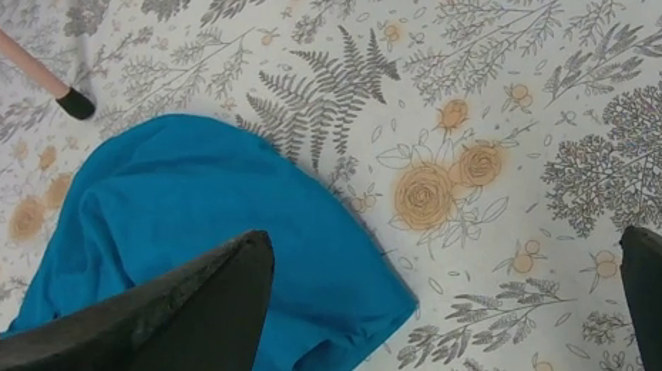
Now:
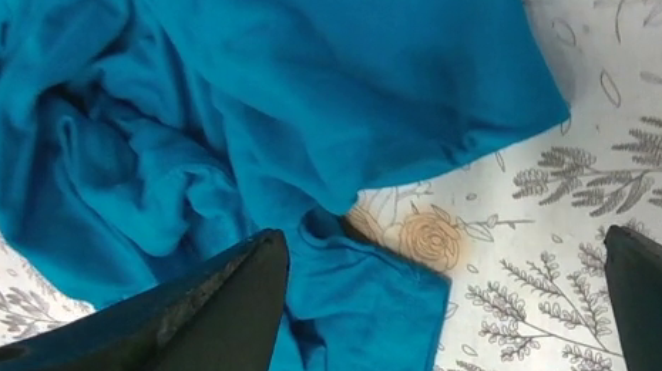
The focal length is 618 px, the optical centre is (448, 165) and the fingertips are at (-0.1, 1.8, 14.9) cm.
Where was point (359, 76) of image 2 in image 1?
[295, 310]
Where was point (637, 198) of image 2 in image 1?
[465, 344]
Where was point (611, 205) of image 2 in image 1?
[453, 353]
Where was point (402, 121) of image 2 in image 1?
[320, 327]
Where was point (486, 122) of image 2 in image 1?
[369, 317]
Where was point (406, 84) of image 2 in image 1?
[321, 308]
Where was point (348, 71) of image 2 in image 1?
[289, 310]
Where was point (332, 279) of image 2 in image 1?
out of view
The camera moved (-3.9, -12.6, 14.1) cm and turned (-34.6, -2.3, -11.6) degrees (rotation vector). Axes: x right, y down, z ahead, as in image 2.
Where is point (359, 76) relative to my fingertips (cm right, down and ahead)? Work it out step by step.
In image 1: (295, 310)
Lens distortion: small
Corrected for the turn = (295, 310) rotated by (34.6, 2.3, 11.6) degrees = (326, -109)
Disparity in y = -109 − 76 = -185 px
Pixels from centre = -109 − 165 = -274 px
Depth = (focal length × move down − pixels from centre × move ahead) ÷ disparity = (618 × (-12.6) − (-274) × 14.1) ÷ (-185) = (-7786.8 − (-3863.4)) ÷ (-185) = -3923.4 ÷ (-185) = 21.2 cm
Right of the camera = (x − centre x) × depth ÷ focal length = (359 − 448) × 21.2 ÷ 618 = -3.1 cm
Down from the camera = (y − centre y) × depth ÷ focal length = (76 − 165) × 21.2 ÷ 618 = -3.1 cm
Offset = (right, down, depth) − fingertips = (-3.1, -3.1, 21.2) − (-0.1, 1.8, 14.9) = (-3.0, -4.9, 6.3) cm
Would closing now pinch that exact spot? no
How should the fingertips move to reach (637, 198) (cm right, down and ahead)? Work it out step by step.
In image 1: (465, 344)
Lens distortion: small
Corrected for the turn = (465, 344) rotated by (34.6, 2.3, 11.6) degrees = (493, -36)
Disparity in y = -36 − 198 = -234 px
Pixels from centre = -36 − 165 = -201 px
Depth = (focal length × move down − pixels from centre × move ahead) ÷ disparity = (618 × (-12.6) − (-201) × 14.1) ÷ (-234) = (-7786.8 − (-2834.1)) ÷ (-234) = -4952.7 ÷ (-234) = 21.2 cm
Right of the camera = (x − centre x) × depth ÷ focal length = (637 − 448) × 21.2 ÷ 618 = 6.5 cm
Down from the camera = (y − centre y) × depth ÷ focal length = (198 − 165) × 21.2 ÷ 618 = 1.1 cm
Offset = (right, down, depth) − fingertips = (6.5, 1.1, 21.2) − (-0.1, 1.8, 14.9) = (6.6, -0.7, 6.3) cm
Would closing now pinch that exact spot? no
